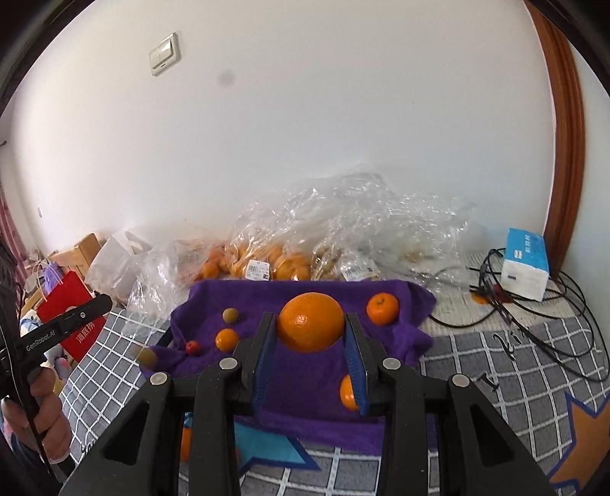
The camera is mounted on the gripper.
How far from the camera would you say pixel x=292, y=70 is, in centimetres? -> approx. 32.4 cm
how far away is pixel x=141, y=152 from the camera in this shot
Measure in centimetres. -> approx. 47.2 cm
What's the depth of pixel x=168, y=319 in this frame, in centimetres? -> approx. 35.5 cm
Tell me the distance from the viewpoint to pixel x=472, y=220. Measure in centimetres. -> approx. 37.7 cm
For pixel x=492, y=305 and pixel x=315, y=105, which is farther from the camera? -> pixel x=315, y=105
